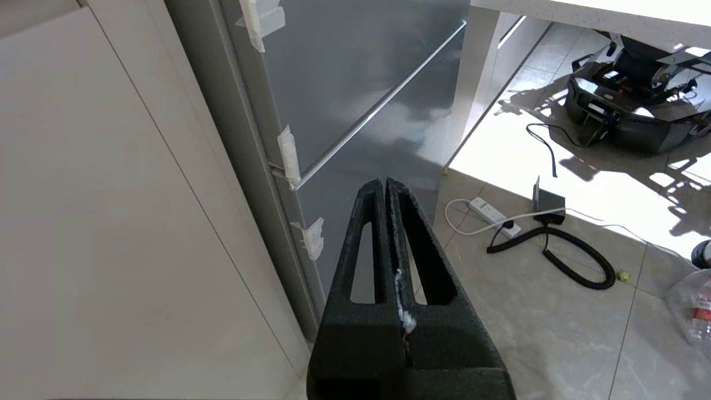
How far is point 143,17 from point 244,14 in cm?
9.0

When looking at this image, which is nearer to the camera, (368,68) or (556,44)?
(368,68)

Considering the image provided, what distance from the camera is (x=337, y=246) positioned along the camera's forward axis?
2.306 ft

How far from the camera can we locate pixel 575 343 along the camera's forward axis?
3.635 ft

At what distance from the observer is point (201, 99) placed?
1.358 ft

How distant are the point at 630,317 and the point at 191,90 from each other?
1335 mm

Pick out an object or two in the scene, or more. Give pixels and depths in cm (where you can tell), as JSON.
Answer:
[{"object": "white power strip", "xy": [493, 213], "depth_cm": 142.4}, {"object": "coiled black cable", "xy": [570, 271]}]

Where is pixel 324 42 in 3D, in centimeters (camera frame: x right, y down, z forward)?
(-3.6, -17.9, 43.7)

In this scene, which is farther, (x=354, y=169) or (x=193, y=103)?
(x=354, y=169)

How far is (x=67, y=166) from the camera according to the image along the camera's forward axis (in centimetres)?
31.5

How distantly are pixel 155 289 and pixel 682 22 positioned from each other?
3.112ft

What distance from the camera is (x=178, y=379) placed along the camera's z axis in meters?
0.563

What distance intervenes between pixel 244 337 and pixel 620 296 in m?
1.152

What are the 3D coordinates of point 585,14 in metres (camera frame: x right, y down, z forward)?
(0.452, -0.365, 0.758)

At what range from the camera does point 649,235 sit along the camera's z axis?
1.336 m

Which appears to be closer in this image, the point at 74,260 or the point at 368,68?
the point at 74,260

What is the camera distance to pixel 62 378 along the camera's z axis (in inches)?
15.24

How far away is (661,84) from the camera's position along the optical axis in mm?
1472
